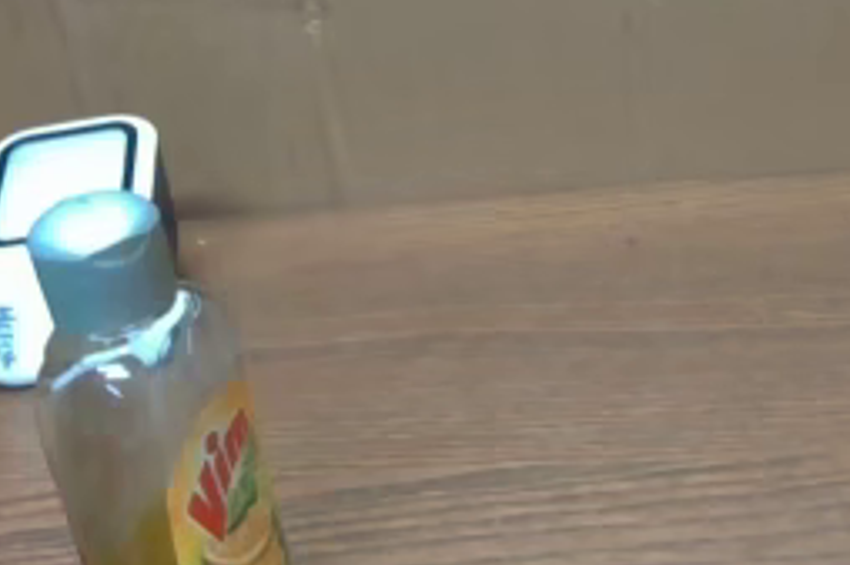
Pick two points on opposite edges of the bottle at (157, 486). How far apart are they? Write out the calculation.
Actual span ≈ 4.8 cm
Opposite edges: (69, 512), (259, 458)
Span in pixels = sqrt((259 - 69)^2 + (512 - 458)^2) = 198 px
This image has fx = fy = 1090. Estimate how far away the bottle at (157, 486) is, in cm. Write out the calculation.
Depth = focal length * actual span / span in pixels = 1090 * 4.8 / 198 = 26.4 cm
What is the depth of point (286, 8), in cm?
60.4
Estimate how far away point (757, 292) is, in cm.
50.0
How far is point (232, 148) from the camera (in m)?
0.648
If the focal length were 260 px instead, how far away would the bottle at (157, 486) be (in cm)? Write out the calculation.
Depth = focal length * actual span / span in pixels = 260 * 4.8 / 198 = 6.3 cm
